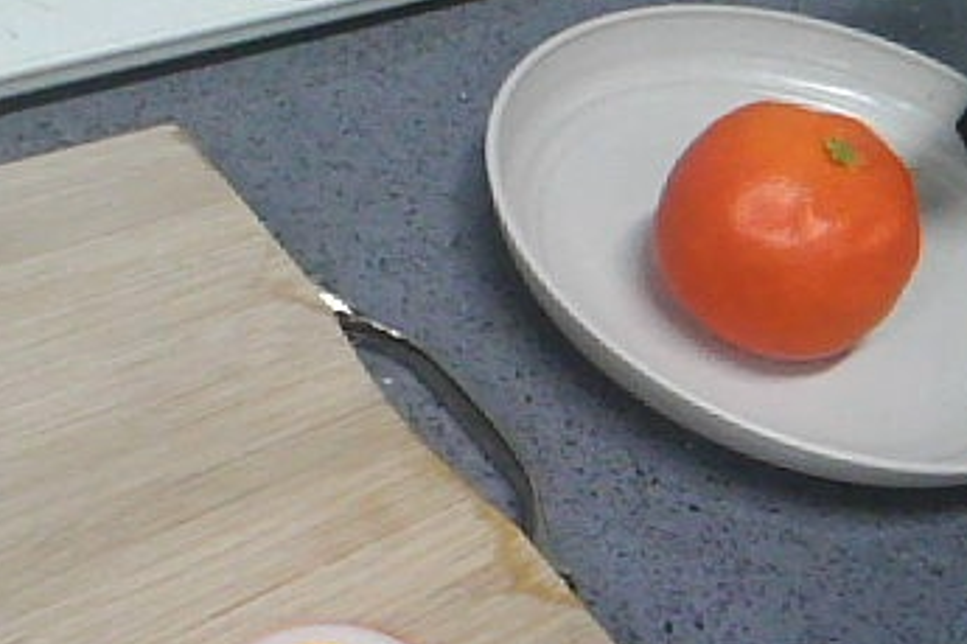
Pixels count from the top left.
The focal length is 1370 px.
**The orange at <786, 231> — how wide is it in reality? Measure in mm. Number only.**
70

